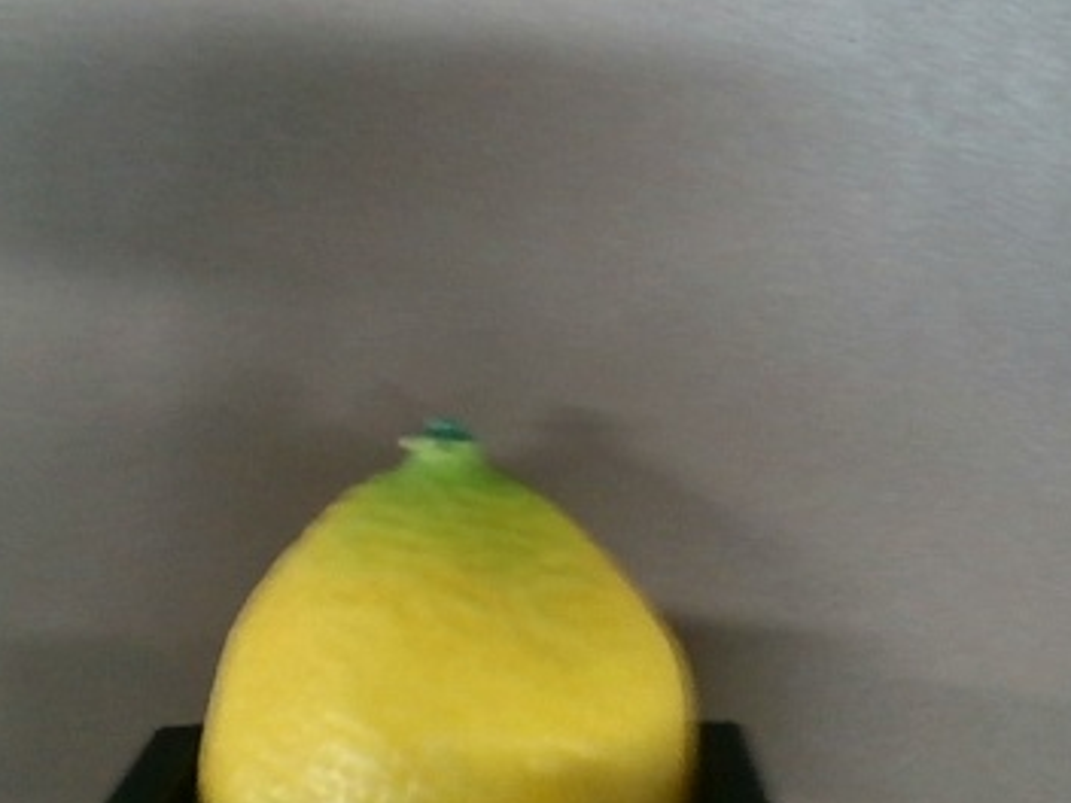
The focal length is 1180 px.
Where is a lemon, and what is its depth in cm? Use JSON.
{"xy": [448, 737], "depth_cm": 12.0}
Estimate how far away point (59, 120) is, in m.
0.159
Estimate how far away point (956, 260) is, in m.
0.154
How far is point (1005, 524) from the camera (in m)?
0.161
